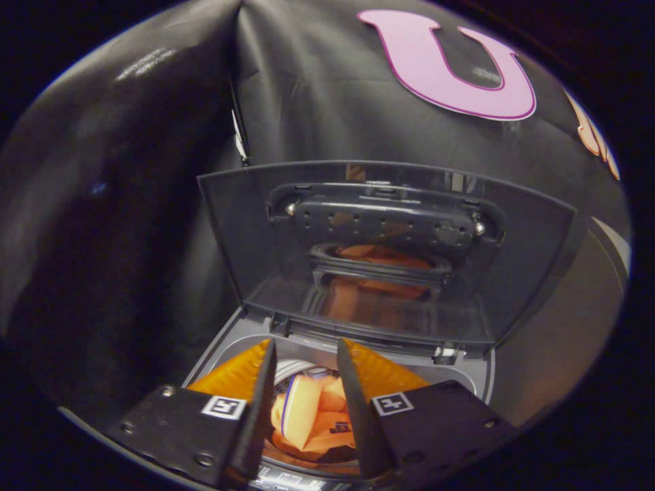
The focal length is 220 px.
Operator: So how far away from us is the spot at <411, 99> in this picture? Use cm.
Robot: Depth: 26.6 cm.
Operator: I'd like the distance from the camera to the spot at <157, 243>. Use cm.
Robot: Roughly 26.9 cm.
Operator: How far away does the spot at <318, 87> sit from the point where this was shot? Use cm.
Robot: It's roughly 29.0 cm from the lens.
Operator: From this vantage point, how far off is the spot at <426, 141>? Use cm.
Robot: Depth: 30.5 cm.
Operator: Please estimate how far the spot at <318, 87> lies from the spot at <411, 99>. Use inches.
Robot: I get 6.1 in.
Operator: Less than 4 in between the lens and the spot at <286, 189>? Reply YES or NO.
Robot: NO
